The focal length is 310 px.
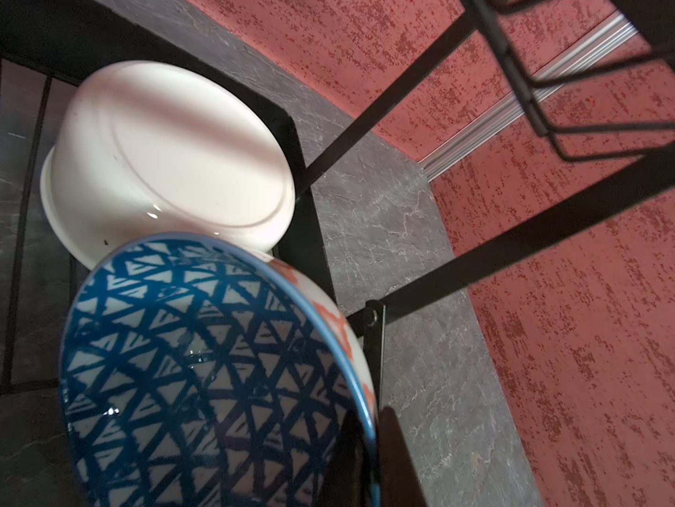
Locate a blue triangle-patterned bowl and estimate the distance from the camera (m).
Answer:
(194, 372), 0.145 m

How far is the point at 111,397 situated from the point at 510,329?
0.547 m

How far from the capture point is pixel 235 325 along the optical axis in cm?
14.3

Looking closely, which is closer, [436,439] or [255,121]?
[255,121]

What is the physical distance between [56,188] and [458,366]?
0.401 metres

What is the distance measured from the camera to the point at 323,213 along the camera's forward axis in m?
0.330

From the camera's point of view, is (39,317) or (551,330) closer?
(39,317)

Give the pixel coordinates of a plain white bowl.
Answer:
(174, 156)

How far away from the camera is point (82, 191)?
0.127 meters

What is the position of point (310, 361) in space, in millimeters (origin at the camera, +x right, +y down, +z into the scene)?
(-10, 42, 133)

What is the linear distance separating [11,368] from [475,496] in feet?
1.207

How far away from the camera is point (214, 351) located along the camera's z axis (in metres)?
0.146

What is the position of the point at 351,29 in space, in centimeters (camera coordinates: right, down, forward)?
(1.9, -26.5, 39.7)

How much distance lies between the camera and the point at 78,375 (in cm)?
12.0

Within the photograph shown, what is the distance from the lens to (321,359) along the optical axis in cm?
13.0

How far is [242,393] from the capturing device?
0.145 meters

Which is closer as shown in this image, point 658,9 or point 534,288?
point 658,9

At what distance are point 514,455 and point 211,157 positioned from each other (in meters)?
0.473

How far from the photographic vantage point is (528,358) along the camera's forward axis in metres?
0.486
